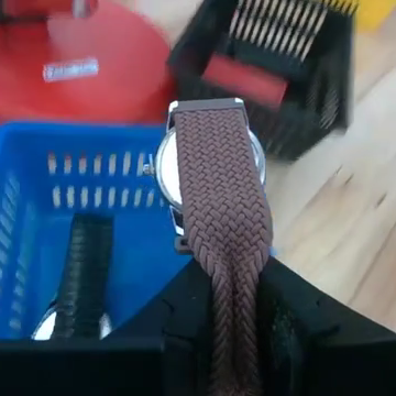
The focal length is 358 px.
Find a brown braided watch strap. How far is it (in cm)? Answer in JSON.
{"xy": [218, 187], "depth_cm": 9.5}
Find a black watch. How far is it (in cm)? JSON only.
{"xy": [80, 270], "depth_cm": 15.3}
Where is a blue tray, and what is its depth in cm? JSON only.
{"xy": [9, 220], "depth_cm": 15.3}
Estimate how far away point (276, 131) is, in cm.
21.9
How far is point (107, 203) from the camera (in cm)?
19.3
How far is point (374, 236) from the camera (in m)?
0.236
